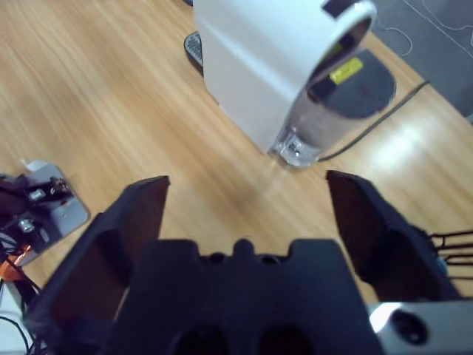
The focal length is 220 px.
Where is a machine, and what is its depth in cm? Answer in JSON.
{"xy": [269, 66], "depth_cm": 24.3}
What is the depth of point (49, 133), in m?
0.345
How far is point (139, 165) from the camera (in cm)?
34.8
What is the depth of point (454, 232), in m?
0.382
